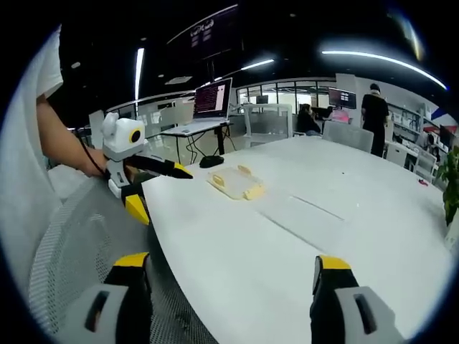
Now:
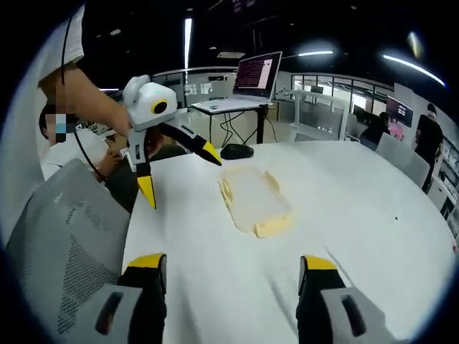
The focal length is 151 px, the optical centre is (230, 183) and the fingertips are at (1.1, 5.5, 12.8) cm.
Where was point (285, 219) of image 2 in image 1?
[261, 186]
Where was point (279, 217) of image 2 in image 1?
[256, 186]
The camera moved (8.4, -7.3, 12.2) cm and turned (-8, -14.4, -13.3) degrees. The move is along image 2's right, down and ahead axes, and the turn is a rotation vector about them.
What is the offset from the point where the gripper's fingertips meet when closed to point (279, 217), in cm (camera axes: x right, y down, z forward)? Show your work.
Match in image 1: (256, 186)
Lens distortion: small
With the camera's turn undone = (256, 186) rotated by (8, 14.4, 13.3) degrees = (299, 175)
Parallax in y = 175 - 217 = -42 px
Pixels from centre = 175 - 183 = -8 px
Depth = (focal length * move down - pixels from centre * move ahead) / parallax = (151 * (-7.3) - (-8) * 12.2) / (-42) = (-1102.3 - (-97.6)) / (-42) = -1004.7 / (-42) = 23.9 cm
Right of the camera ~ 8.1 cm
Down from the camera ~ 5.7 cm
Offset = (right, down, depth) - fingertips = (8.1, 5.7, 23.9) - (1.1, 5.5, 12.8) = (7.0, 0.2, 11.1) cm
Between the fingers? no
